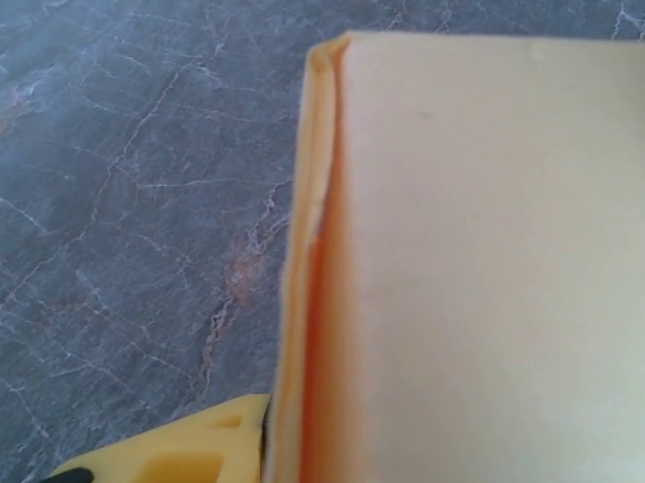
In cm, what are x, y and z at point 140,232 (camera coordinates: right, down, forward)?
(-5.4, -0.3, 14.6)

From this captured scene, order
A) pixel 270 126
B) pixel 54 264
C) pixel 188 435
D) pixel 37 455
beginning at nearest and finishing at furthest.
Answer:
pixel 188 435 → pixel 37 455 → pixel 54 264 → pixel 270 126

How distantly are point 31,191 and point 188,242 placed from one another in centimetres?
5.3

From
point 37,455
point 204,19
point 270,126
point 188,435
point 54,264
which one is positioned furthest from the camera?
point 204,19

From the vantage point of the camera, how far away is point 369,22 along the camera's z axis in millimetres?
200

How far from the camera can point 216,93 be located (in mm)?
175

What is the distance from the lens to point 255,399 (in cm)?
8.6

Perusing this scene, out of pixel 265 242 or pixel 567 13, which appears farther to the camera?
pixel 567 13

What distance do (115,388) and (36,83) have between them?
0.377 feet

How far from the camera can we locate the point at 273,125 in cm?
17.0

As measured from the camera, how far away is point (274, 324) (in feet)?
0.447

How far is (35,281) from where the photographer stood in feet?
0.443

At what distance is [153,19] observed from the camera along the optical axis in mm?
191

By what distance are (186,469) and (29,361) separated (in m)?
0.077

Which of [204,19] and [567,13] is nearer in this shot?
[204,19]

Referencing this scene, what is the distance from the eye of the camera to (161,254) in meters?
0.143

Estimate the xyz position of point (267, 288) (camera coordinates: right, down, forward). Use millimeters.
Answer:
(-16, 13, 141)

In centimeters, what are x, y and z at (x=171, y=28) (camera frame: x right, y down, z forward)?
(-5.9, -8.3, 18.9)

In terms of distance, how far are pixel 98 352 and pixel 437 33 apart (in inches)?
6.65

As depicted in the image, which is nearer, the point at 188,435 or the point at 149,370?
the point at 188,435

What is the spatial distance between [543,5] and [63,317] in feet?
0.723

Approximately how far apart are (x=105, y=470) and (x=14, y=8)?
198 millimetres

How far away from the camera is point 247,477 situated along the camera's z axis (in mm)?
62
